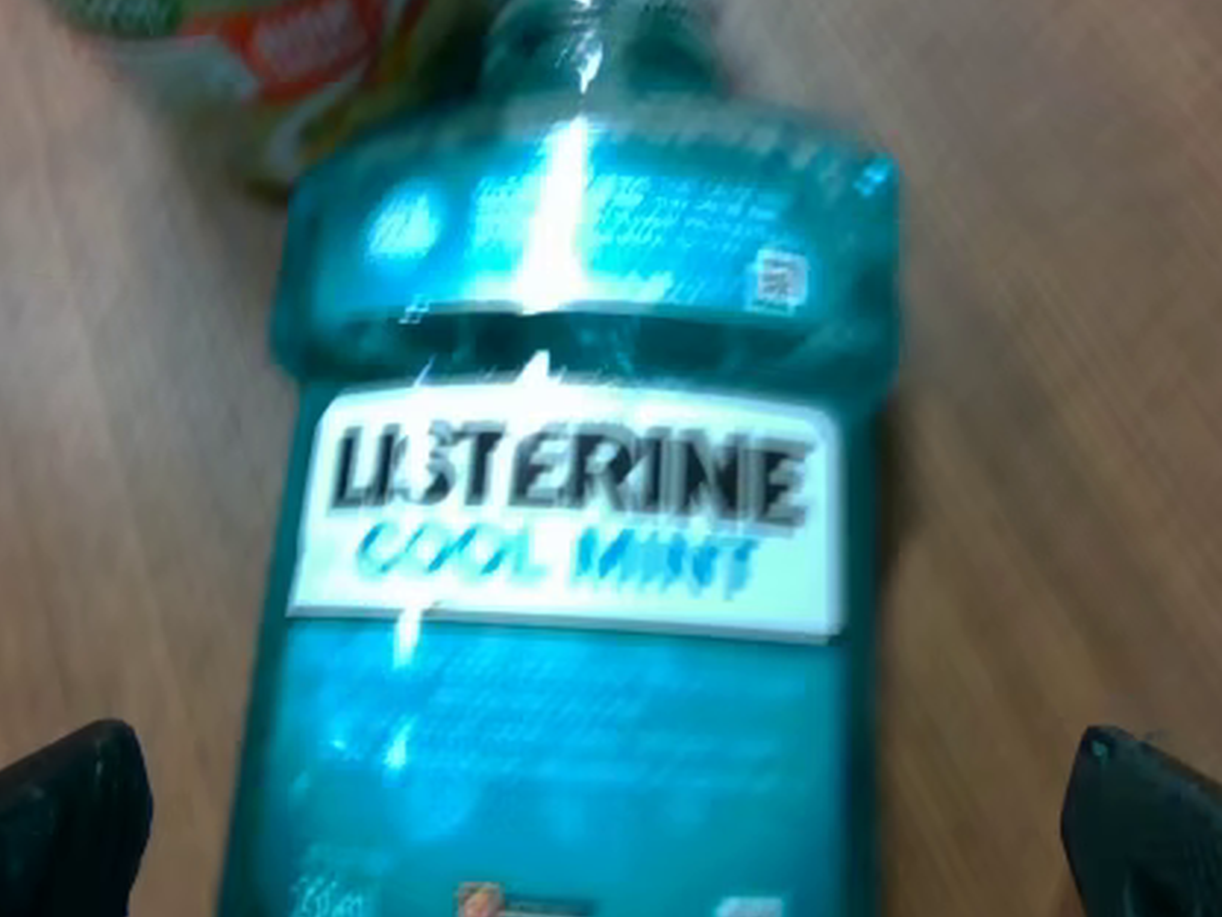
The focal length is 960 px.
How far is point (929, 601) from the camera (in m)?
0.127
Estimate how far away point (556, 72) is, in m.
0.121
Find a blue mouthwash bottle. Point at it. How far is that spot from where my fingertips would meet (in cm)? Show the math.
Where the fingertips would meet: pixel (605, 770), depth ≈ 9.5 cm
Blue mouthwash bottle: pixel (562, 745), depth ≈ 9.0 cm
Ahead = object depth − fingertip depth = 9.0 − 9.5 = -0.5 cm
Right of the fingertips ≈ -0.4 cm
Down from the fingertips ≈ -0.4 cm
Distance = √(ahead² + right² + down²) = √((-0.5)² + (-0.4)² + (-0.4)²) = 0.8 cm
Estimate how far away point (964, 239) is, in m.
0.142
